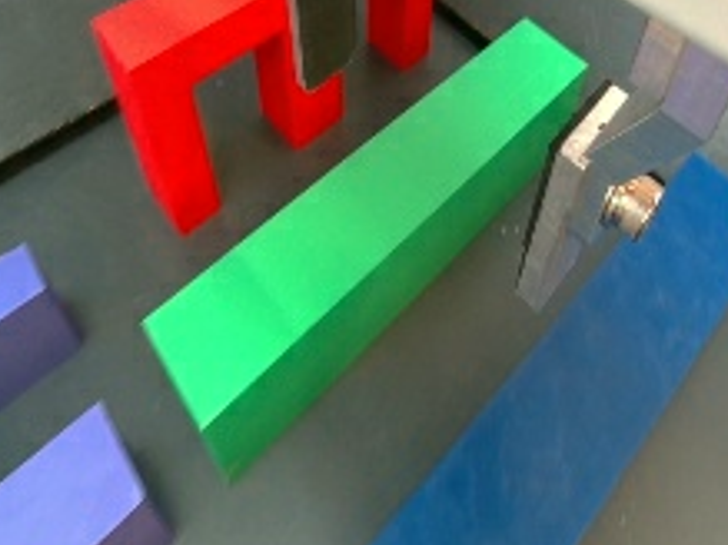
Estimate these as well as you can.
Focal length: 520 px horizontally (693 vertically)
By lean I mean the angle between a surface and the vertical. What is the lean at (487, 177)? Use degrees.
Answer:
1 degree
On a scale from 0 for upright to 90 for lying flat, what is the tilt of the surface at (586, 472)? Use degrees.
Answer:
90 degrees
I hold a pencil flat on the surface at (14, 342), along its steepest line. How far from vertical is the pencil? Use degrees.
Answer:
0 degrees
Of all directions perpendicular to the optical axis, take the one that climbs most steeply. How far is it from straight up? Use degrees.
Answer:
54 degrees
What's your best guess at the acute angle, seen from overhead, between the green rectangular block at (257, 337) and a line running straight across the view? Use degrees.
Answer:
41 degrees
